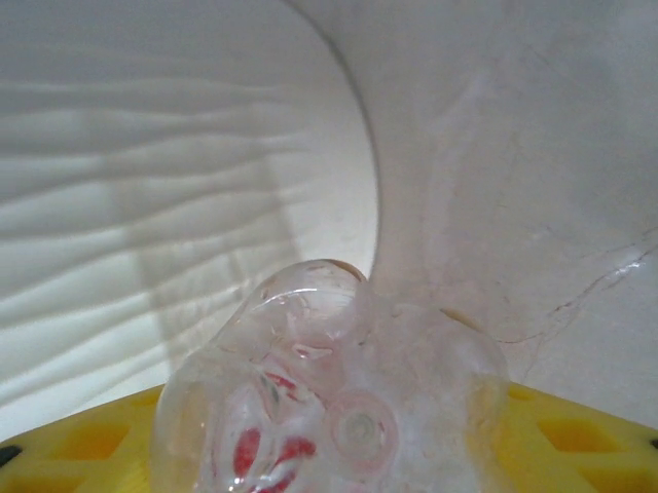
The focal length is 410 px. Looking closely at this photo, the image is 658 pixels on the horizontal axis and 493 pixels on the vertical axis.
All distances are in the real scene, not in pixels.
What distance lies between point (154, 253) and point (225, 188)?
32 millimetres

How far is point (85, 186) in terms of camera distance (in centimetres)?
10.8

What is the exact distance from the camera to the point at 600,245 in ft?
0.43

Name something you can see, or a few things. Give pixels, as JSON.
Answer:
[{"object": "bottle", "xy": [329, 390]}]

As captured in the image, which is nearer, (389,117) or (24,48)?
(24,48)

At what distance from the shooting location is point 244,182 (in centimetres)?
14.3

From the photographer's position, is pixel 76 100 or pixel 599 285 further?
pixel 599 285

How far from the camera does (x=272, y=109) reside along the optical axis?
155 mm

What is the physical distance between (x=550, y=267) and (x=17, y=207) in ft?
0.54

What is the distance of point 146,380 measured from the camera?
137mm

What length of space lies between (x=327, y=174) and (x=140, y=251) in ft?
0.27

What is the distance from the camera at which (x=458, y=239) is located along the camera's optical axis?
0.562 feet

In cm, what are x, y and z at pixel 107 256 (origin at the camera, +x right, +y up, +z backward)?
(-6.1, -0.2, -11.3)

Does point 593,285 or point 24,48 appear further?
point 593,285

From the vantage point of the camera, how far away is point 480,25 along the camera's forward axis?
142 millimetres

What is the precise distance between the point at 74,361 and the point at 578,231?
16.3cm

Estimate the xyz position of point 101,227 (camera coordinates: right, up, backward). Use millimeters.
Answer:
(-62, 6, -111)

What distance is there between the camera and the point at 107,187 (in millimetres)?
112
